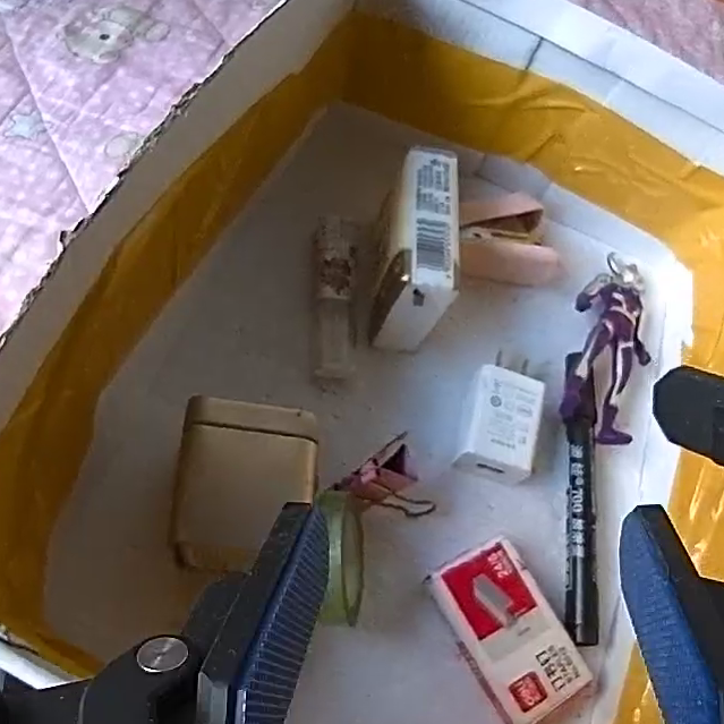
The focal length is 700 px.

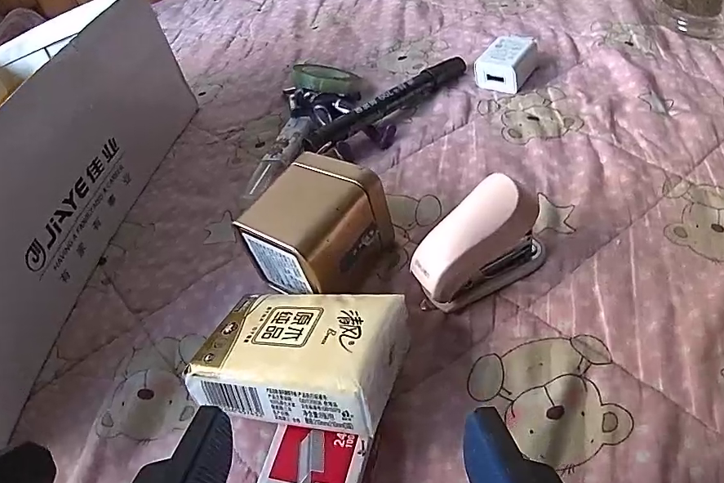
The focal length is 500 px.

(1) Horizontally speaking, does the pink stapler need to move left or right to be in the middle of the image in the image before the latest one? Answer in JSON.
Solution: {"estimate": "left"}
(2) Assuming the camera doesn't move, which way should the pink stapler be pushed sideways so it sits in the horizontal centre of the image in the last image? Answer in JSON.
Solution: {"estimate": "left"}
